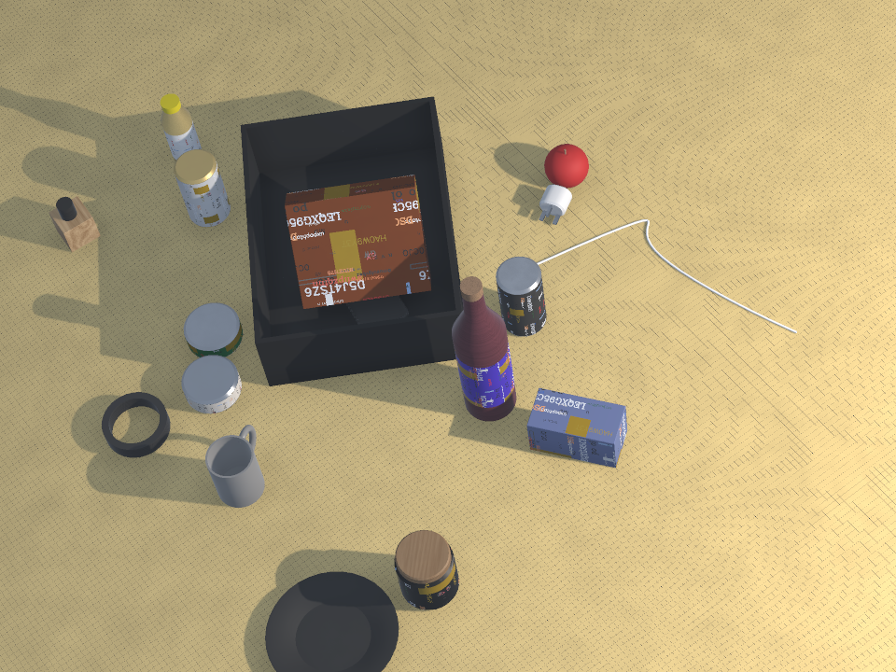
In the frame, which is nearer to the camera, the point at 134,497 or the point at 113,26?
the point at 134,497

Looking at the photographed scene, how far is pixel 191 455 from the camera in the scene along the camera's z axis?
3.154 meters

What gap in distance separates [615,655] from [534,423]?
348 millimetres

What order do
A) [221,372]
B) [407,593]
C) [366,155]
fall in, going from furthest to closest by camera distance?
[366,155] → [221,372] → [407,593]

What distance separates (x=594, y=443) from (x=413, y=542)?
297 millimetres

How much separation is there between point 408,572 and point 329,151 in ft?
2.556

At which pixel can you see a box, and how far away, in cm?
(577, 427), 303.0 cm

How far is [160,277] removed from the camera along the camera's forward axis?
3328 mm

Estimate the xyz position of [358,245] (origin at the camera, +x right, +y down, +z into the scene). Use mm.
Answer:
(-131, -133, 3188)

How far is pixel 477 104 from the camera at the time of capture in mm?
3443

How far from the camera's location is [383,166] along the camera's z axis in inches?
133.57

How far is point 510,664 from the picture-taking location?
2.929 meters

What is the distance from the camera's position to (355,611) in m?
2.990

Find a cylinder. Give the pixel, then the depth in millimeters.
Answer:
(66, 208), 3316 millimeters

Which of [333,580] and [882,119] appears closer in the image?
[333,580]

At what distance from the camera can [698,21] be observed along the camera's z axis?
348.6cm

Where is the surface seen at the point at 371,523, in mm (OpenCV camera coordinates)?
(-109, 265, 3065)

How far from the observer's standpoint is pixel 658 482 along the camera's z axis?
3052mm

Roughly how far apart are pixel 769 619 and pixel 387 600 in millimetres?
521
